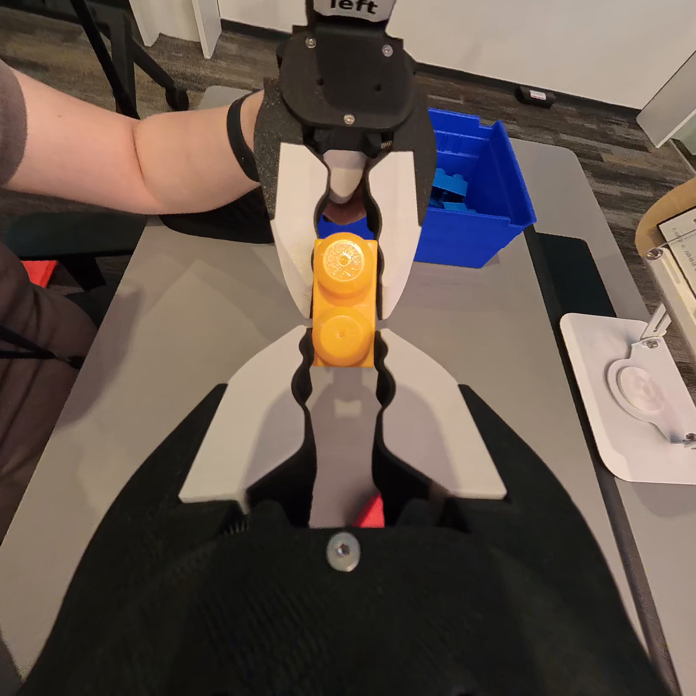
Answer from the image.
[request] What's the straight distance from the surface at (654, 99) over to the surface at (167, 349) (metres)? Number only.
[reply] 3.866
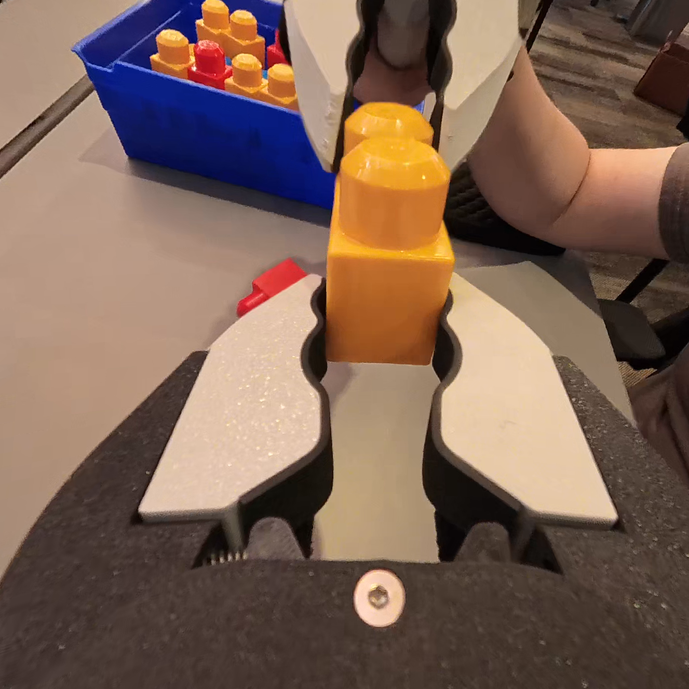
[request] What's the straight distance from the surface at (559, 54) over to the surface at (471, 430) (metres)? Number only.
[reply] 3.530
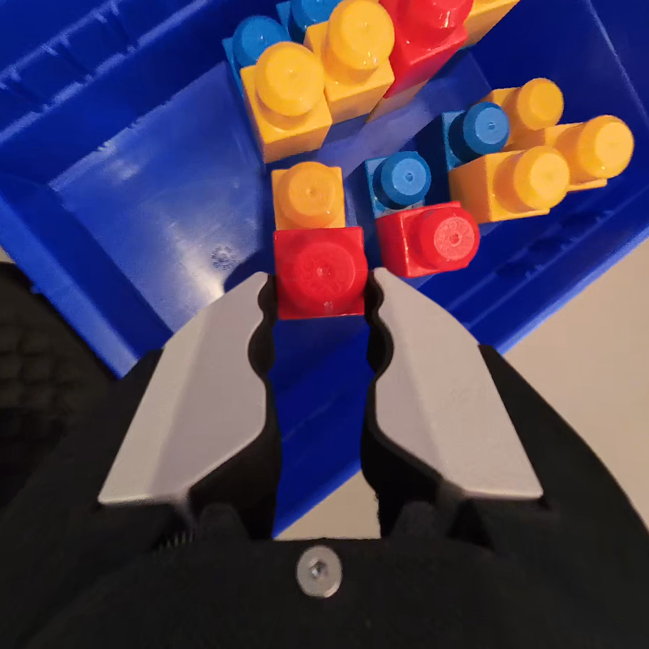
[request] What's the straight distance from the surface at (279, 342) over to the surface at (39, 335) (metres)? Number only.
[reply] 0.133
